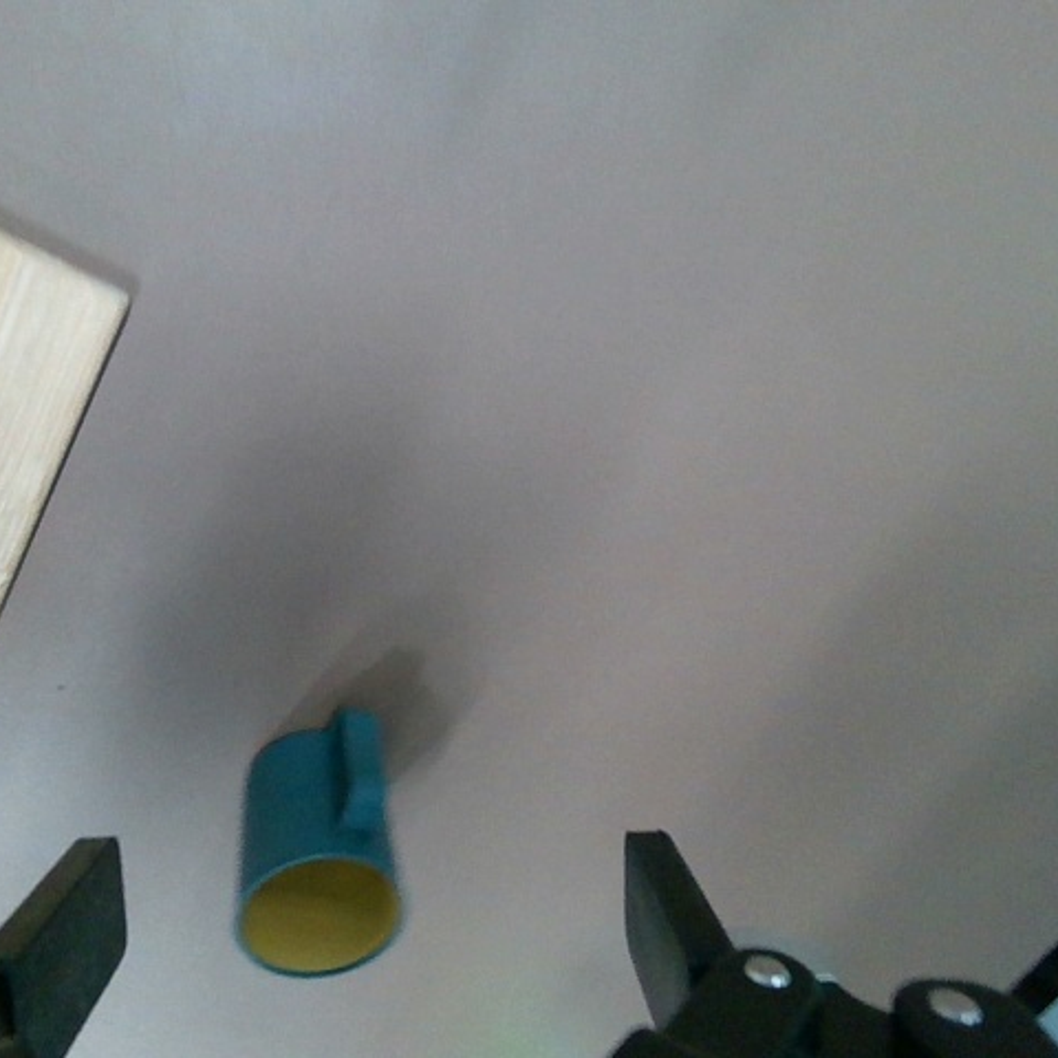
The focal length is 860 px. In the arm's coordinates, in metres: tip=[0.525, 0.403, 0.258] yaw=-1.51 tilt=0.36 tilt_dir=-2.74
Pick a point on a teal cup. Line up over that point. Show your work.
Teal cup: pixel (298, 816)
Spot straight below the gripper: (332, 418)
Offset right in the image ≈ -0.029 m
Offset up in the image ≈ -0.164 m
Image right, in the arm's axes = (cos(yaw), sin(yaw)) = (cos(-1.51), sin(-1.51)) = (0.061, -0.998)
Image up, in the arm's axes = (-sin(yaw), cos(yaw)) = (0.998, 0.061)
Move = offset right × image right + offset up × image up = -0.029 × (0.061, -0.998) + (-0.164) × (0.998, 0.061) = (-0.165, 0.019) m
Target = tip + move = (0.525, 0.403) + (-0.165, 0.019) = (0.360, 0.422) m
Length of the move = √((-0.165)² + 0.019²) = 0.166 m
Lined up to begin with (within 0.02 m)? 0.166 ≥ 0.02, so no
